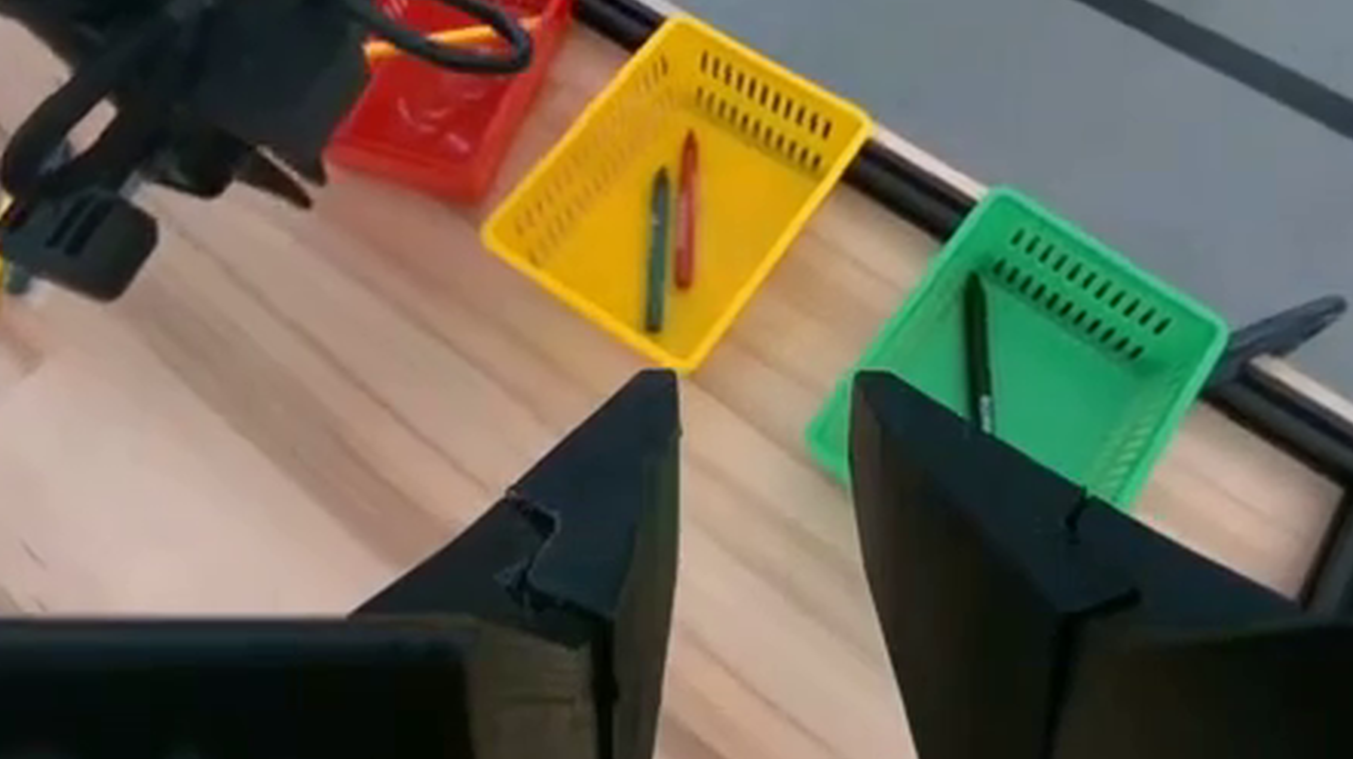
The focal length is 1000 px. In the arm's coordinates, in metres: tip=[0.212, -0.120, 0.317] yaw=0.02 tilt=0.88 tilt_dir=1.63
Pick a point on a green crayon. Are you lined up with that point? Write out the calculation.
Green crayon: pixel (656, 255)
Spot straight below the gripper: (746, 695)
Gap right in the picture ≈ -0.037 m
Gap up in the picture ≈ 0.195 m
Picture right, in the arm's axes = (cos(yaw), sin(yaw)) = (cos(0.02), sin(0.02)) = (1.000, 0.020)
Picture up, in the arm's axes = (-sin(yaw), cos(yaw)) = (-0.020, 1.000)
Move = gap right × picture right + gap up × picture up = -0.037 × (1.000, 0.020) + 0.195 × (-0.020, 1.000) = (-0.041, 0.194) m
New position = tip + move = (0.212, -0.120) + (-0.041, 0.194) = (0.171, 0.074) m
Distance to move = √((-0.041)² + 0.194²) = 0.198 m
Lined up (within 0.02 m)? 0.198 ≥ 0.02, so no
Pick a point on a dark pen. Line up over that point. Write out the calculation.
Dark pen: pixel (978, 347)
Spot straight below the gripper: (746, 695)
Gap right in the picture ≈ 0.111 m
Gap up in the picture ≈ 0.147 m
Picture right, in the arm's axes = (cos(yaw), sin(yaw)) = (cos(0.02), sin(0.02)) = (1.000, 0.020)
Picture up, in the arm's axes = (-sin(yaw), cos(yaw)) = (-0.020, 1.000)
Move = gap right × picture right + gap up × picture up = 0.111 × (1.000, 0.020) + 0.147 × (-0.020, 1.000) = (0.108, 0.149) m
New position = tip + move = (0.212, -0.120) + (0.108, 0.149) = (0.320, 0.029) m
Distance to move = √(0.108² + 0.149²) = 0.184 m
Lined up before moving (within 0.02 m)? 0.184 ≥ 0.02, so no
